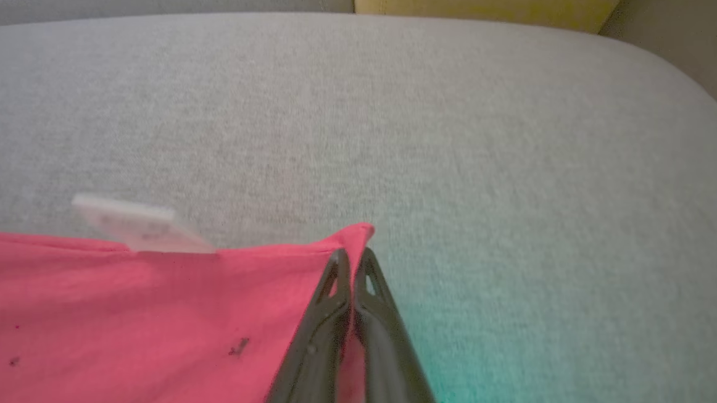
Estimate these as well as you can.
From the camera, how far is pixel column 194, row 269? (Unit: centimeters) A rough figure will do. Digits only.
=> 11
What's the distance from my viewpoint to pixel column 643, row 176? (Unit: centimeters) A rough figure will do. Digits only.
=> 17
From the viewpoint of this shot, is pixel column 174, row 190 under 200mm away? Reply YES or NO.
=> YES
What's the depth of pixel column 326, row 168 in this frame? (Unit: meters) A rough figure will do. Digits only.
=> 0.15
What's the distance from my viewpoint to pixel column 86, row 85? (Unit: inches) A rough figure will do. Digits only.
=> 7
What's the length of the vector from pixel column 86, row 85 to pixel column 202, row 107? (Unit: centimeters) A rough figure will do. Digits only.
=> 8
